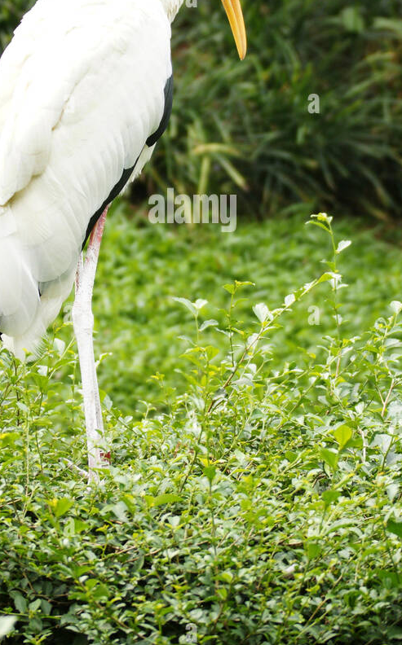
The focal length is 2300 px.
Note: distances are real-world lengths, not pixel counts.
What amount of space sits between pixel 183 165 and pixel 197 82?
2.37ft

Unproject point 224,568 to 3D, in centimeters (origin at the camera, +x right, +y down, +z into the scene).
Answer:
(5, 51, 479)

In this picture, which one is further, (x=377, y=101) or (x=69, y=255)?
(x=377, y=101)

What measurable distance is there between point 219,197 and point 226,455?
7.10 m

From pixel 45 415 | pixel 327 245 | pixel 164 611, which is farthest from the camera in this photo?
pixel 327 245

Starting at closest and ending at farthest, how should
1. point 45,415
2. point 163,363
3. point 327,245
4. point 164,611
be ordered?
point 164,611 < point 45,415 < point 163,363 < point 327,245

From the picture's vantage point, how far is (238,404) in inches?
231

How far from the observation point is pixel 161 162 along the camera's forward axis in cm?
1279

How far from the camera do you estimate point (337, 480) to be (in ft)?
17.3

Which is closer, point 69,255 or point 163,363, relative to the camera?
point 69,255

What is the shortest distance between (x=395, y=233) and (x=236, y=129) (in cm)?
110

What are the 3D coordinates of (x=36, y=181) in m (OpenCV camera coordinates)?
(-0.43, -0.37, 6.01)

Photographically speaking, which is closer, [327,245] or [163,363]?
[163,363]

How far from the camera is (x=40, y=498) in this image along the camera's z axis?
5.17 metres

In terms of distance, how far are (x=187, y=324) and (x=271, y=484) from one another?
5713 mm

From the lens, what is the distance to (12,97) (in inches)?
240

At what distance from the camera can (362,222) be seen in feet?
43.5

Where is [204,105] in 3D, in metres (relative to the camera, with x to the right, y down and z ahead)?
(0.02, -1.23, 12.92)

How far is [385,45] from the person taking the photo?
1405 centimetres

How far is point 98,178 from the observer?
6173 millimetres

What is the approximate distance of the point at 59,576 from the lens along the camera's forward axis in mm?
4639

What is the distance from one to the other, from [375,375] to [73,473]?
2.72 feet

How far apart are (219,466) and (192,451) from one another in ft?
0.41
